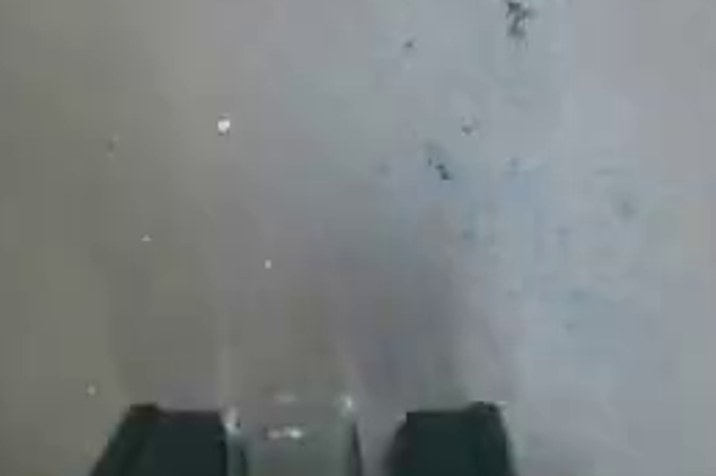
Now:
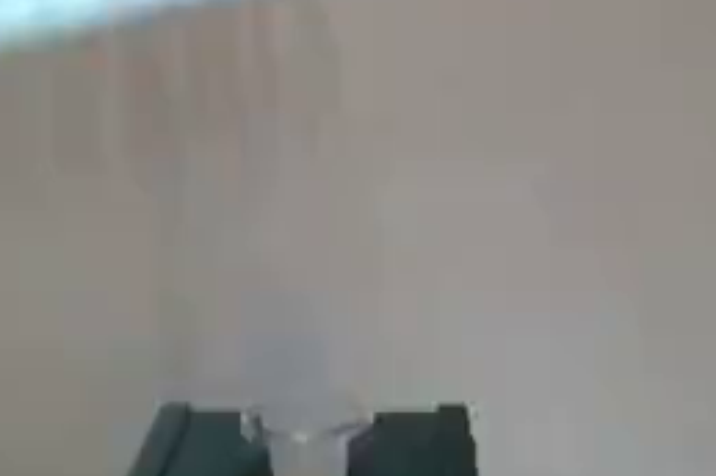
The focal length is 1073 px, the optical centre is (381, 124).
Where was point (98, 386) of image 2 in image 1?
out of view
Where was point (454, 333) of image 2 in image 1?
out of view
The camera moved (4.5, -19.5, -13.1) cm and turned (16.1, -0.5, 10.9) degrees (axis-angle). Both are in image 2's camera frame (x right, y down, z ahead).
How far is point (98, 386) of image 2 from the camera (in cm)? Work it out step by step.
Match in image 1: out of view, so can't triangulate
Depth ≈ 39.5 cm
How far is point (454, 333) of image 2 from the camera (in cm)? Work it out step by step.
Match in image 1: out of view, so can't triangulate
Depth ≈ 39.6 cm
